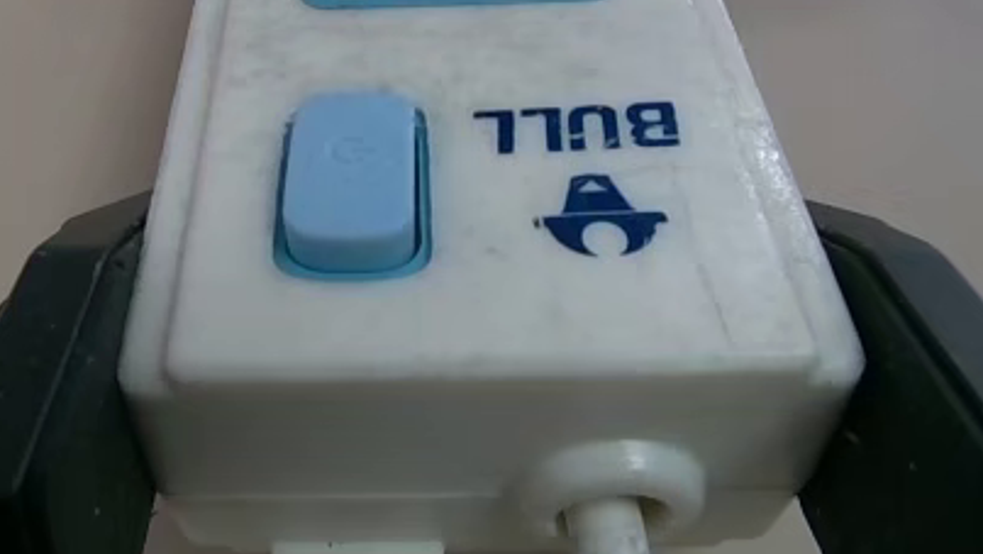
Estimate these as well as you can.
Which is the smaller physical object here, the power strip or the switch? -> switch
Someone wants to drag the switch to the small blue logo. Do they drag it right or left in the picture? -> right
